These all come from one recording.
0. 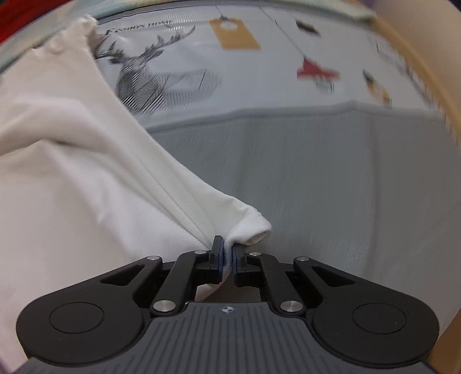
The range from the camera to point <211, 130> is 20.4cm.
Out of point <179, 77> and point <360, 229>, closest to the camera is point <360, 229>.
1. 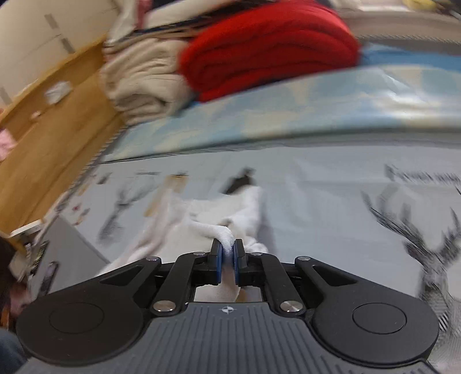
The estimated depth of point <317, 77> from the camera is 48.3cm.
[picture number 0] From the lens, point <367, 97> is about 26.1cm away.
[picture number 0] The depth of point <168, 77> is 21.6cm.
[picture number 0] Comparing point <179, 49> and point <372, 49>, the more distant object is point <372, 49>.
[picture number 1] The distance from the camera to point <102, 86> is 93.0cm.
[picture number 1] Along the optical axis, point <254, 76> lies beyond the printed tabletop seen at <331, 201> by 33.1cm.
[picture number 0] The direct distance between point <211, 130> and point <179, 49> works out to 14.5cm.
